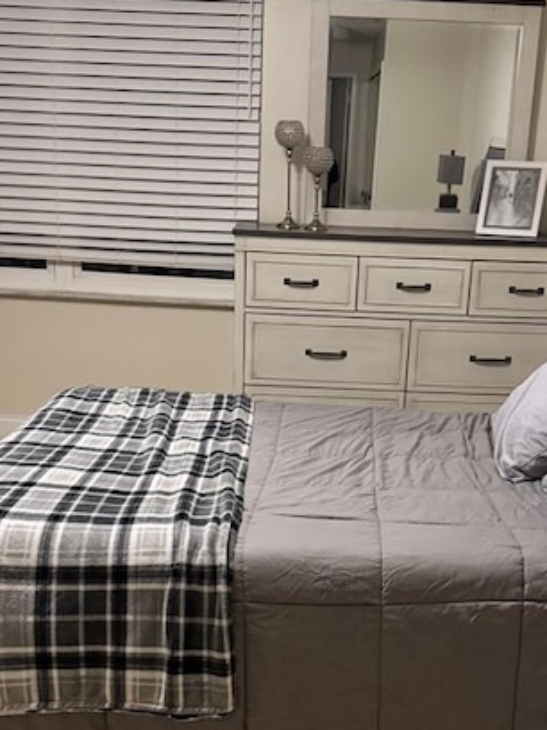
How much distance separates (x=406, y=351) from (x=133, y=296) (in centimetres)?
136

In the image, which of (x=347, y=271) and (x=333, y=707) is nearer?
(x=333, y=707)

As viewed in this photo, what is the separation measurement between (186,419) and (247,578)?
1094 mm

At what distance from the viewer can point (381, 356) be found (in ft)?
13.8

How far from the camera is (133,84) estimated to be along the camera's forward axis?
474 cm

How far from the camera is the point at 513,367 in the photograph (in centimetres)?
422

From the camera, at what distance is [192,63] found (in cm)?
471

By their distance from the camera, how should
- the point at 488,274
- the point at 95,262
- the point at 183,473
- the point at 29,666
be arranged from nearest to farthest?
1. the point at 29,666
2. the point at 183,473
3. the point at 488,274
4. the point at 95,262

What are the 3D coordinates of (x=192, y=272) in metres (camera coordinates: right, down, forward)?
(-0.37, -0.41, 4.90)

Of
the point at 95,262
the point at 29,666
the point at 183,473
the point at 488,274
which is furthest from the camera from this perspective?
the point at 95,262

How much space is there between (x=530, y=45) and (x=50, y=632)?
11.1ft

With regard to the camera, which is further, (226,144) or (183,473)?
(226,144)

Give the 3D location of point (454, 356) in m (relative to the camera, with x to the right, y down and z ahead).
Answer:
(0.73, -0.03, 4.21)

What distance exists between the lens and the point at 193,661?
2145mm

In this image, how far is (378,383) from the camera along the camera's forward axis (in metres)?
4.22

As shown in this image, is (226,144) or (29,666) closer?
(29,666)

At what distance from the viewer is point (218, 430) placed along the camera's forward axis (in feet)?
10.1

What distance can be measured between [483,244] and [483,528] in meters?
2.03

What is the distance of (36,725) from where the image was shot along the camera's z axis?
2.20 meters

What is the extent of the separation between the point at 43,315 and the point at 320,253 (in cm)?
147

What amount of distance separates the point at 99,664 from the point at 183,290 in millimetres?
2886

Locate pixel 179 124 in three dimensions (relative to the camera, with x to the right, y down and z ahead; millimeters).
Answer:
(-403, -1028, 4751)

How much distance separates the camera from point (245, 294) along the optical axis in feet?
13.8
